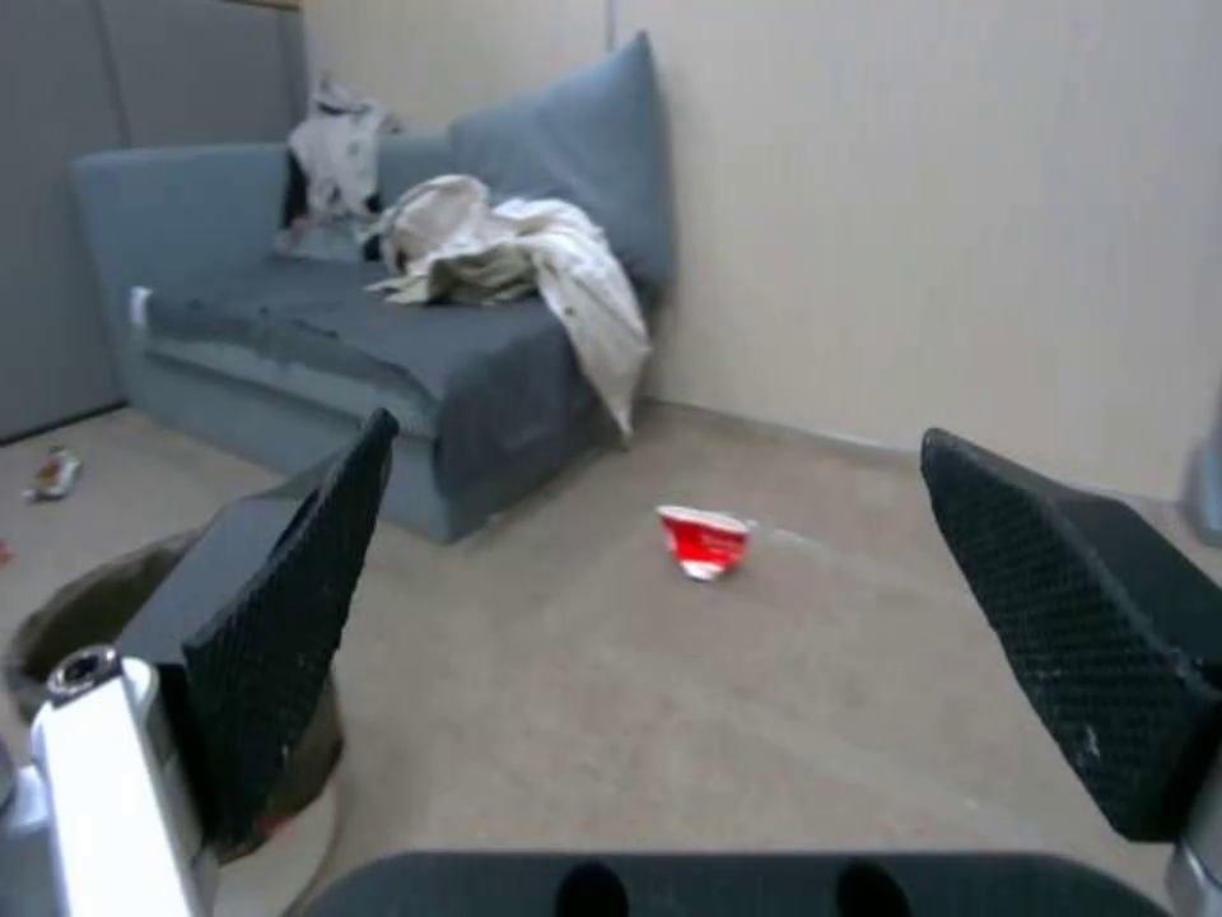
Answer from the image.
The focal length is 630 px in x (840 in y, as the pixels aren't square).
Query: Please tell me the depth of the trash can as seen from the camera. Give it in m.
Result: 0.606 metres
Query: Please tell me the depth of the crushed red cup as seen from the camera. Give it in m.
Result: 1.076 metres
Query: Roughly how long would you say the crushed red cup is in m?
Result: 0.136 metres
